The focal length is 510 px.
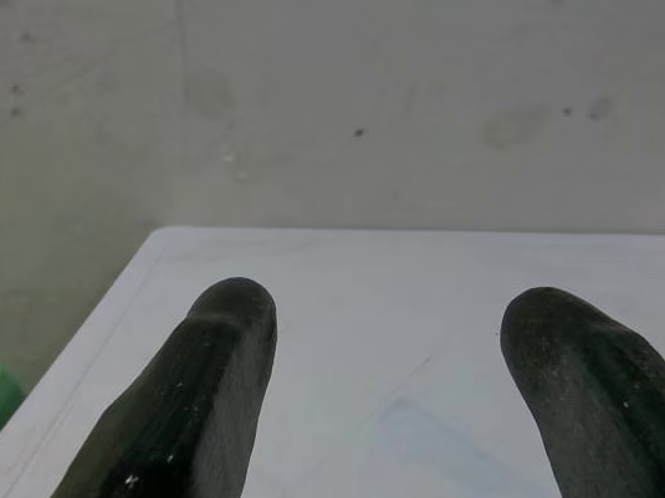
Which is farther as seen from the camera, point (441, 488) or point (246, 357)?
point (441, 488)

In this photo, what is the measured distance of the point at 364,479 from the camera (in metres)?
0.28

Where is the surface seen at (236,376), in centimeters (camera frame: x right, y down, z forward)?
(-1.4, 1.9, 7.3)

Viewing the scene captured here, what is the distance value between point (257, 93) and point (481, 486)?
0.48m

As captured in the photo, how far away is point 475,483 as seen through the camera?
0.911 ft

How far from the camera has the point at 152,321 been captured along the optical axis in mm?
433

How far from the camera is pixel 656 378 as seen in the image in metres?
0.06

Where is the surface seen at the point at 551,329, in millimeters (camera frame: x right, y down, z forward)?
(37, 14, 84)

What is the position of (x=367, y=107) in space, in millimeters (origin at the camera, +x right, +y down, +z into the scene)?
(42, -168, 605)

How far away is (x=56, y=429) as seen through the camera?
0.31 m

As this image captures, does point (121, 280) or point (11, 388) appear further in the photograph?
point (11, 388)

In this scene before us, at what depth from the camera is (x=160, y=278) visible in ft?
1.69

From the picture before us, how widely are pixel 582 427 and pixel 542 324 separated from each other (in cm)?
2.0

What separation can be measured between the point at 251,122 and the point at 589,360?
0.58 metres

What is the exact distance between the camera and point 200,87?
23.23 inches

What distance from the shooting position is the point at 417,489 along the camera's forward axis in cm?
27.3

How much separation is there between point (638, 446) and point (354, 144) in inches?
22.98

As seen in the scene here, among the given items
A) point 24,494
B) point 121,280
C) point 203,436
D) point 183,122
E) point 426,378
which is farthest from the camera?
point 183,122

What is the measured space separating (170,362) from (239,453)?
1.9 cm

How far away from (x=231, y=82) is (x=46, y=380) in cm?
37.7

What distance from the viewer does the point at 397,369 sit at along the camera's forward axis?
373 mm

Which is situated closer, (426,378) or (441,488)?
(441,488)

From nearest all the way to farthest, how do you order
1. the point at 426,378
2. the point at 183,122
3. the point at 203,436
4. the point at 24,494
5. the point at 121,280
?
the point at 203,436 → the point at 24,494 → the point at 426,378 → the point at 121,280 → the point at 183,122
